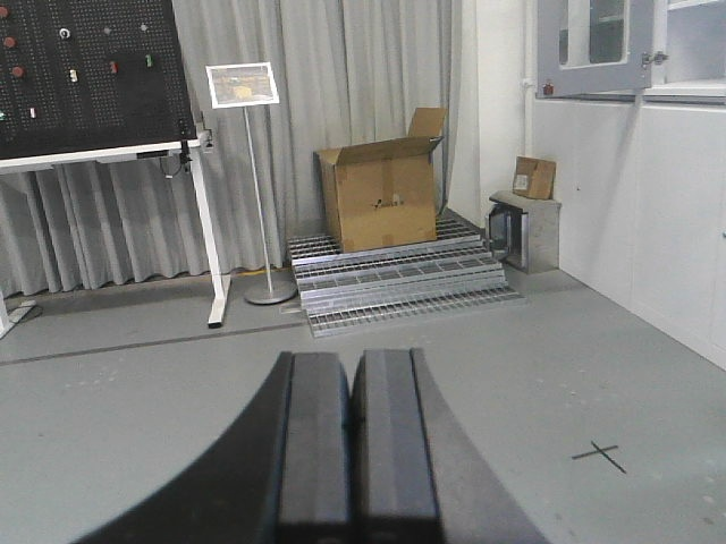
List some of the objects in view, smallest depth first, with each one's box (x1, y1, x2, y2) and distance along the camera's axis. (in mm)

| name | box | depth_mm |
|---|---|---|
| black pegboard | [0, 0, 196, 160] | 2241 |
| metal sign stand | [206, 62, 297, 305] | 2511 |
| metal grate platform | [289, 218, 524, 337] | 2515 |
| large cardboard box | [316, 108, 446, 253] | 2677 |
| white metal table frame | [0, 131, 230, 339] | 2760 |
| small cardboard box | [513, 156, 556, 199] | 2788 |
| gray metal appliance | [488, 190, 562, 273] | 2811 |
| gray curtain | [0, 0, 461, 296] | 3101 |

